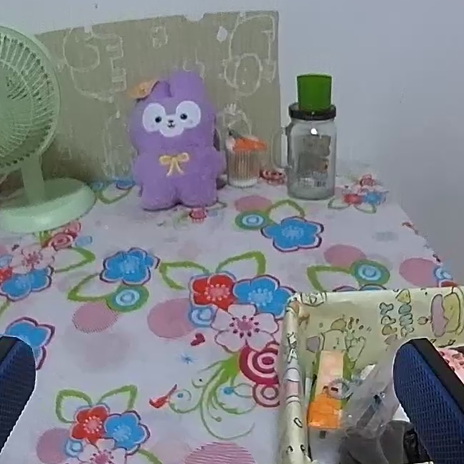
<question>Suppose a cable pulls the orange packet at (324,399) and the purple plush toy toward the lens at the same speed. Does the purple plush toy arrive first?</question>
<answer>no</answer>
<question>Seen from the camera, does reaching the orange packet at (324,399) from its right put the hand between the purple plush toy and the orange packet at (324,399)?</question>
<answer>no</answer>
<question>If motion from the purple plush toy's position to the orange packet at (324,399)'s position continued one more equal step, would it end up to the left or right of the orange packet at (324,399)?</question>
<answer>right</answer>
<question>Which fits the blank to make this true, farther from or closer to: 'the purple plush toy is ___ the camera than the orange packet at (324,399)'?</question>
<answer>farther from</answer>
